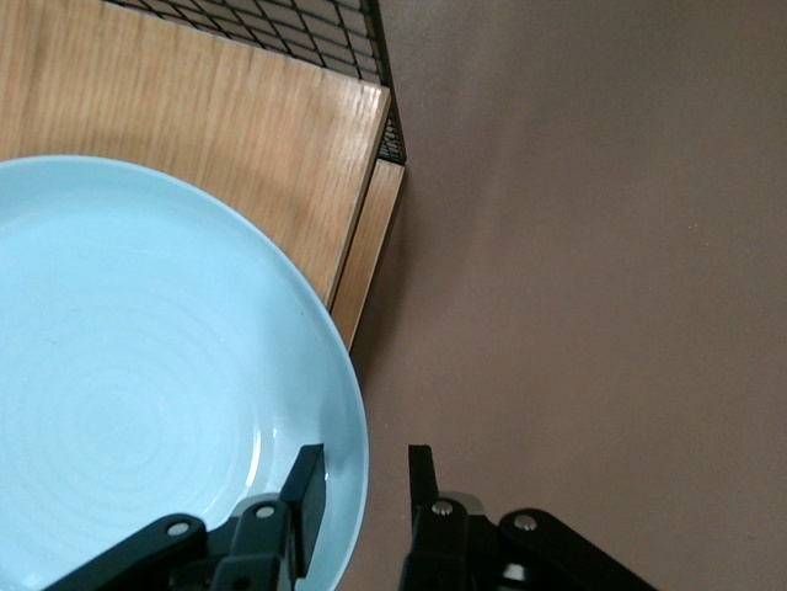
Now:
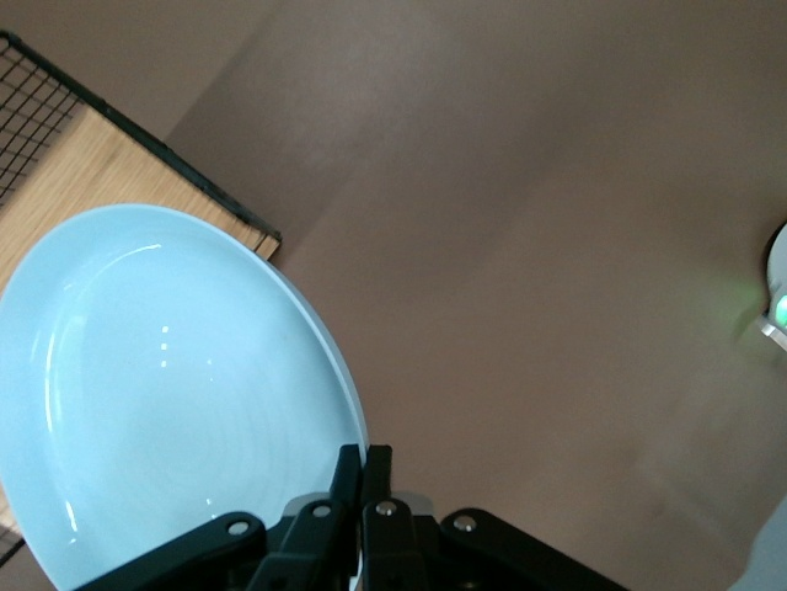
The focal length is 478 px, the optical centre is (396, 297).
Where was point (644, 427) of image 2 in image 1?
out of view
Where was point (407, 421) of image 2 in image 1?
[716, 386]
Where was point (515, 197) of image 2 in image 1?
out of view
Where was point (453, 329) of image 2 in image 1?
[745, 204]
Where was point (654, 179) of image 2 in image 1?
out of view
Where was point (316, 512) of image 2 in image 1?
on the gripper
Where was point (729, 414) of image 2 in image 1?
out of view
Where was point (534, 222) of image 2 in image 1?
out of view
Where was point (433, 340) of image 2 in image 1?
[716, 235]
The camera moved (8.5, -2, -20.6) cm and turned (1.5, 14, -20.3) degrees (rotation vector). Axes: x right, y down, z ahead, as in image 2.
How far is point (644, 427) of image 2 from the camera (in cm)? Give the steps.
Same point in image 1: out of view, so can't triangulate
Depth: about 61.0 cm
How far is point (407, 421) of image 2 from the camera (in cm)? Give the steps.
Same point in image 1: (716, 386)
Lens distortion: small
With the camera's turn undone = (716, 386) rotated by (-1.5, -14, 20.3) degrees = (526, 464)
Parallax in x = 526 - 407 = 119 px
Pixels from centre = 526 - 396 = 130 px
Depth = (focal length * move right - pixels from centre * move ahead) / parallax = (478 * 8.5 - 130 * (-20.6)) / 119 = (4063 - (-2678)) / 119 = 6741 / 119 = 56.6 cm
